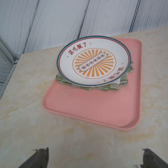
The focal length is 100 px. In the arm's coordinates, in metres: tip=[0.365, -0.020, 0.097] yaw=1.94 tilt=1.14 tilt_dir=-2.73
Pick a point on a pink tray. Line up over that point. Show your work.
Pink tray: at (91, 108)
Where the gripper would land: (96, 163)
Error right in the image ≈ -0.005 m
Error up in the image ≈ 0.094 m
Image right, in the arm's axes = (cos(yaw), sin(yaw)) = (cos(1.94), sin(1.94)) = (-0.361, 0.933)
Image up, in the arm's axes = (-sin(yaw), cos(yaw)) = (-0.933, -0.361)
Move = error right · image right + error up · image up = -0.005 · (-0.361, 0.933) + 0.094 · (-0.933, -0.361) = (-0.086, -0.039) m
Target = tip + move = (0.365, -0.020) + (-0.086, -0.039) = (0.279, -0.059) m
Distance to move = √((-0.086)² + (-0.039)²) = 0.094 m
Lined up already (within 0.02 m)? 0.094 ≥ 0.02, so no
